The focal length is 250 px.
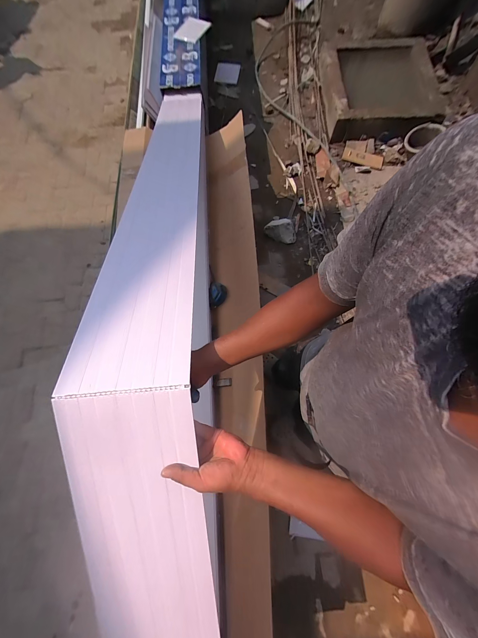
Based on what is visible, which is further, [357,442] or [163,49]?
[163,49]

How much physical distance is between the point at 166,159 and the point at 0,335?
141.2 cm

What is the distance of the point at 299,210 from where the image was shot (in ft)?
5.872

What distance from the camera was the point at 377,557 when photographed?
12.43 inches

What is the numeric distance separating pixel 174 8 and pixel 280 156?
41.83 inches

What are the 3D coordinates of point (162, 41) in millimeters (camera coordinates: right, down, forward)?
(-437, -1598, 1467)

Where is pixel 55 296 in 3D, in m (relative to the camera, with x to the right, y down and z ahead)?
(-1.139, -0.141, 1.577)

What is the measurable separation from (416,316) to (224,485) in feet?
1.141

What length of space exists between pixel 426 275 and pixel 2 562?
2.154 m

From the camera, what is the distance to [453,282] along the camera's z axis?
0.670ft

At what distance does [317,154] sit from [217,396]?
1.909 metres

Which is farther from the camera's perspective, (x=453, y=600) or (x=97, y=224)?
(x=97, y=224)

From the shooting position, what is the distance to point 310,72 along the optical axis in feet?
6.741

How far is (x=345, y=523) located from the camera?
0.340m

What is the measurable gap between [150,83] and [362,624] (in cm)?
282.7

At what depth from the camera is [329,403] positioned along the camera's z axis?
41.2cm

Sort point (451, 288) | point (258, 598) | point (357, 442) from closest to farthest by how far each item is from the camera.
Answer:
point (451, 288) → point (357, 442) → point (258, 598)

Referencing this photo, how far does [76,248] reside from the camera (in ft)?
5.429

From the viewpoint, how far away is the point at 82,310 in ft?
5.212

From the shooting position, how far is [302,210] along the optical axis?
1.795 m

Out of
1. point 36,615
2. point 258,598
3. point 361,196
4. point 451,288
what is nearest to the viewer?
point 451,288

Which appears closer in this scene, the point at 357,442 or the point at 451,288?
the point at 451,288

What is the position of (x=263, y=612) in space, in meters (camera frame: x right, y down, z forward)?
(0.074, 0.874, 0.752)
